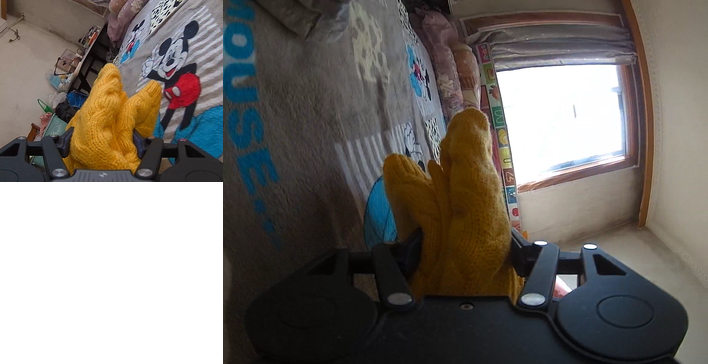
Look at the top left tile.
Is the cartoon mouse blanket at x=221, y=45 less than 4.7 inches out from the lens? Write 1 for yes and 0 for no.
Answer:
0
I need to know: is the spot at pixel x=47, y=35 over 41 inches from the camera? Write 1 for yes and 0 for no.
Answer:
1
Which would the camera see as farther away: the spot at pixel x=118, y=161 or the spot at pixel x=207, y=49?
Answer:
The spot at pixel x=207, y=49 is the more distant one.
50 inches — is the spot at pixel x=23, y=75 closer than that to the camera? Write 1 for yes and 0 for no.
Answer:
0
Depth estimate for the spot at pixel x=92, y=70, please. I need it in inches.
Answer:
Roughly 87 inches from the viewpoint.
How far from the camera would you say the spot at pixel x=152, y=53 is in inches?
Answer:
The spot at pixel x=152, y=53 sits about 18 inches away.
